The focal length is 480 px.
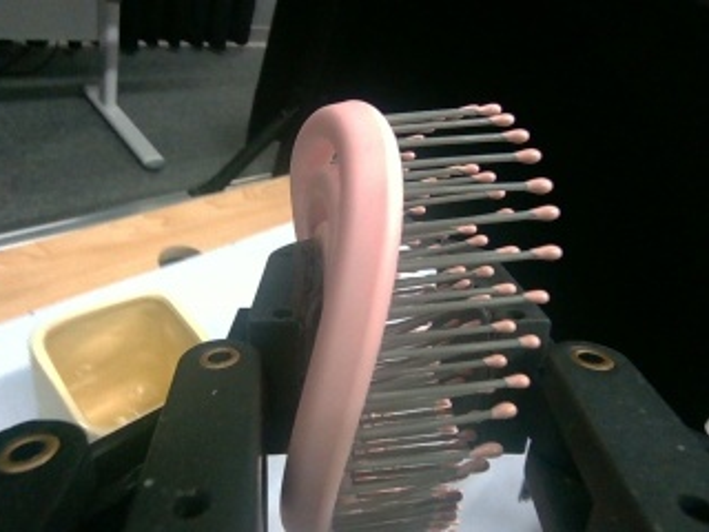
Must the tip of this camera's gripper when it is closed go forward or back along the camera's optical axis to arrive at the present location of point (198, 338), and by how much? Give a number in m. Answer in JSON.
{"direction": "forward", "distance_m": 0.165}

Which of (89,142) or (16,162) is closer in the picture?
(16,162)

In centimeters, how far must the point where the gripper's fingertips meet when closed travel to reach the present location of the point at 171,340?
23.0

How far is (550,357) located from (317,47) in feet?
4.673

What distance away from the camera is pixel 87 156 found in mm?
1475

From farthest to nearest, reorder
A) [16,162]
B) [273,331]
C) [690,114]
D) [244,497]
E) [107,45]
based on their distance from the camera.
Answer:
[107,45] → [16,162] → [690,114] → [273,331] → [244,497]

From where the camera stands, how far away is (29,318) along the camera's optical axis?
14.48 inches

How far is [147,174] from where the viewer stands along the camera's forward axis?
4.980ft

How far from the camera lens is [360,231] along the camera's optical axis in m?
0.061

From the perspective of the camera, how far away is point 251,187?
24.69 inches

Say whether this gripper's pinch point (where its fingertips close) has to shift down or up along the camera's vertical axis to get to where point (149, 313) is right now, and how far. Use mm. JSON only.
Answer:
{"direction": "down", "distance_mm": 22}

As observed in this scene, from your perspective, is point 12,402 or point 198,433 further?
point 12,402

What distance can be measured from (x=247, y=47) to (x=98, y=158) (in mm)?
1349

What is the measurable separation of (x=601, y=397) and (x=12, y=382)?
384 mm

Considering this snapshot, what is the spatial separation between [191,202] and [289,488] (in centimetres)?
53.8

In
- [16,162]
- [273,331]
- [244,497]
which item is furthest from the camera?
[16,162]

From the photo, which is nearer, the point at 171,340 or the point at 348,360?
the point at 348,360

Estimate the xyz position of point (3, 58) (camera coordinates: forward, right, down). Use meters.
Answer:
(1.698, -1.293, -0.763)

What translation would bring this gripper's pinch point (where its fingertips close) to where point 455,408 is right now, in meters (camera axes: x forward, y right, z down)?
(-0.033, 0.013, 0.016)

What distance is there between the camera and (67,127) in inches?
60.82

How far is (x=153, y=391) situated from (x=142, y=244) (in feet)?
0.695

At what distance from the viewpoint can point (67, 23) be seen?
4.734 feet

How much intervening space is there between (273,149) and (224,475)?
5.538 ft

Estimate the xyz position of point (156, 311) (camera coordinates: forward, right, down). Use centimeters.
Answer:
(29.6, -12.5, 2.9)

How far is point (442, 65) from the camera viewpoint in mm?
1106

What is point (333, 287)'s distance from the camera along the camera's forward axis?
0.203ft

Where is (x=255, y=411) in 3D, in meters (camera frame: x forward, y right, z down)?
(0.062, -0.013, 0.019)
